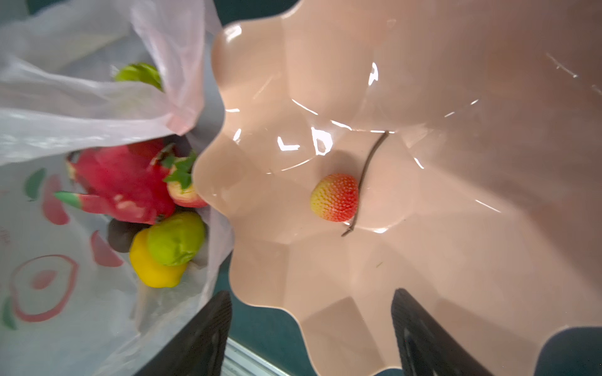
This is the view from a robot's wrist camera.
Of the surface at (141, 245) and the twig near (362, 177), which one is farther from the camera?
The surface at (141, 245)
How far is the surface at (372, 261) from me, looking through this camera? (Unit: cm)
17.7 centimeters
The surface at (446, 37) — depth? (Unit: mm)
116 millimeters
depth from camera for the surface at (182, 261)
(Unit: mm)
269 millimeters
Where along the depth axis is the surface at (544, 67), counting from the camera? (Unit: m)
0.107 meters
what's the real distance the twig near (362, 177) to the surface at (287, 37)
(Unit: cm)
10.9 centimeters
